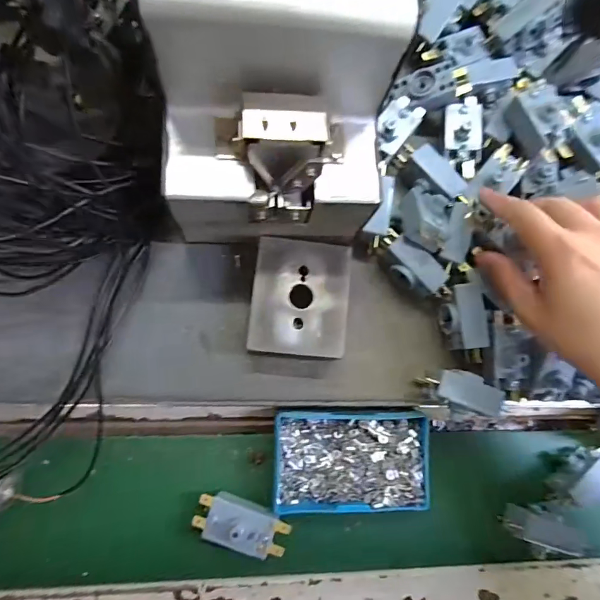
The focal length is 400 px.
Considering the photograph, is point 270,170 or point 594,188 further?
point 594,188

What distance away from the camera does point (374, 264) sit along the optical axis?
0.314m

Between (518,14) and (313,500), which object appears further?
(518,14)

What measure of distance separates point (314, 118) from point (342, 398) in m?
0.188

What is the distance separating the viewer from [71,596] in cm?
27.6

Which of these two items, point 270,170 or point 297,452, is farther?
point 297,452

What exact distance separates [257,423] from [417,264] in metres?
0.172

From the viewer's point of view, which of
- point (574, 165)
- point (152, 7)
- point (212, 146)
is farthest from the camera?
point (574, 165)

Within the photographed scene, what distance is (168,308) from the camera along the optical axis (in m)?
0.287

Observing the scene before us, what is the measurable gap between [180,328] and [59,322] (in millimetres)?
81

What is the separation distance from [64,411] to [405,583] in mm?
278

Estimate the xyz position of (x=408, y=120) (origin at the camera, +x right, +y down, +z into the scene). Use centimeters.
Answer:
(8.4, -13.9, 31.0)

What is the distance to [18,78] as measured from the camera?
0.267 m

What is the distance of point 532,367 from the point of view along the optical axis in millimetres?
288

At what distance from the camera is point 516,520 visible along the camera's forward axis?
1.044 ft

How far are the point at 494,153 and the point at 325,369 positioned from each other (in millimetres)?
222

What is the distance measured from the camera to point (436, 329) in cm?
31.2

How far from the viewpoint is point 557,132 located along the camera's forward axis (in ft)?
0.973

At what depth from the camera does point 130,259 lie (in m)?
0.285

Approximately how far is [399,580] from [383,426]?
118 millimetres

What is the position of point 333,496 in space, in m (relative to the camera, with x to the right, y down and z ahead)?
(0.025, 0.146, 0.297)

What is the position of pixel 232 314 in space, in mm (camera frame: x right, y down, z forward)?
(-50, 11, 295)

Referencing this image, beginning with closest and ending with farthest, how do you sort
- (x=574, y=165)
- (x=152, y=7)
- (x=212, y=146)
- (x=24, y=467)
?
(x=152, y=7), (x=212, y=146), (x=24, y=467), (x=574, y=165)
